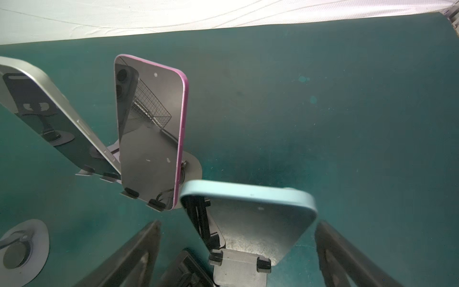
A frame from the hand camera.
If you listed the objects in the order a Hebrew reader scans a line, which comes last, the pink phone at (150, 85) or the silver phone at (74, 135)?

the silver phone

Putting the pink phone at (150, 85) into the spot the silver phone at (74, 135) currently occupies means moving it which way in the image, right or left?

left

